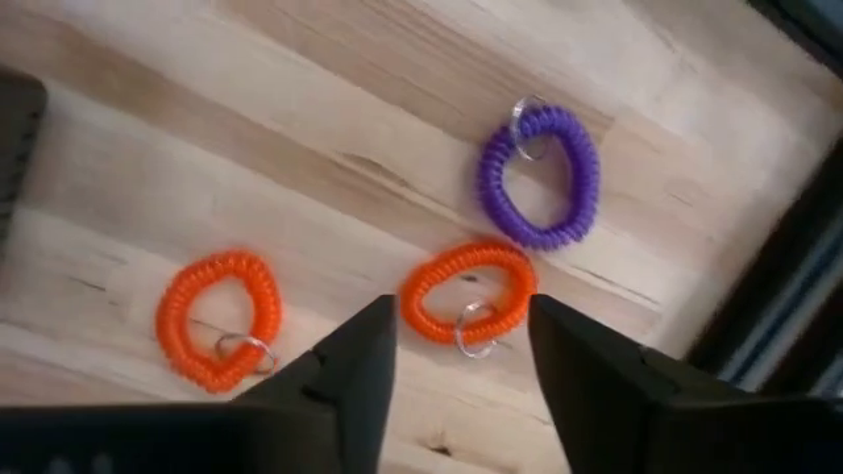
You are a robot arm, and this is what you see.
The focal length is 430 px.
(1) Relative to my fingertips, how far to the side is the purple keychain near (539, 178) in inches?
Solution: 1.4 inches right
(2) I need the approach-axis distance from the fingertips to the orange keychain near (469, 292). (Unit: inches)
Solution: 2.7 inches
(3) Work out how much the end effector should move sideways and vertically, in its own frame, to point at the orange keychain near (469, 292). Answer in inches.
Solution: 0.3 inches right; 1.2 inches down
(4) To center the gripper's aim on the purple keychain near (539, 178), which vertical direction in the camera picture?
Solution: up
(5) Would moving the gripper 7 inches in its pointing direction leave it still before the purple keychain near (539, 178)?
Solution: no
